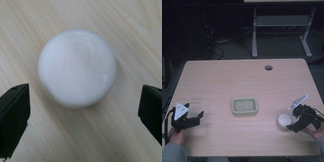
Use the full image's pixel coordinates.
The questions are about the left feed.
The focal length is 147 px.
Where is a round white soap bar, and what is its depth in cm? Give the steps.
Pixel: (77, 67)
Opposite edges: (53, 38), (102, 98)
Span in pixels = sqrt((102 - 53)^2 + (98 - 38)^2) = 77 px
Physical span ≈ 6.2 cm
Depth = focal length * physical span / span in pixels = 147 * 6.2 / 77 = 11.8 cm
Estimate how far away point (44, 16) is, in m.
0.155
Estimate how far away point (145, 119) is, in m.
0.087
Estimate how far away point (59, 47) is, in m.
0.116
